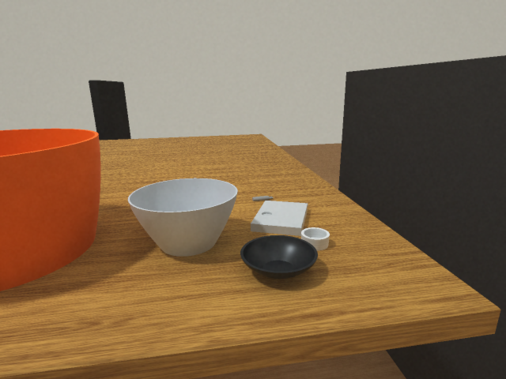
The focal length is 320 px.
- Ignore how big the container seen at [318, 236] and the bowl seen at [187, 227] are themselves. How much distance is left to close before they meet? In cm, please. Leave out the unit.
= 9.0
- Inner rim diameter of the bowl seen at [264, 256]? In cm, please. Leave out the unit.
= 7.5
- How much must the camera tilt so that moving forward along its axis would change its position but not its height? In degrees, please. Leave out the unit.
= 18
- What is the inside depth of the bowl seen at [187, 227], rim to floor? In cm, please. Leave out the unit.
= 6.5
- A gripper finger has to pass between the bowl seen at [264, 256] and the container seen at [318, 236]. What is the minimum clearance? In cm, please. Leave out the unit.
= 2.0
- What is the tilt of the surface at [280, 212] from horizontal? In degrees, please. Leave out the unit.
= 0
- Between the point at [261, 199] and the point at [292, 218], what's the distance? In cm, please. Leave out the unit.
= 11.3
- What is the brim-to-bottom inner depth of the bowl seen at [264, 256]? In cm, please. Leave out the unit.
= 2.0
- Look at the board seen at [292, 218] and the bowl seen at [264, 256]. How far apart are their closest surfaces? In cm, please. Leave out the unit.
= 4.9
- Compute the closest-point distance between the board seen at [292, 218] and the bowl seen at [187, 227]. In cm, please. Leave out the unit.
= 3.9
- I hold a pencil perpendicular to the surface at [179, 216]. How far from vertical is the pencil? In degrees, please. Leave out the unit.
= 76
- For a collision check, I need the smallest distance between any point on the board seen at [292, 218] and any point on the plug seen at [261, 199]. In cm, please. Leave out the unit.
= 2.8
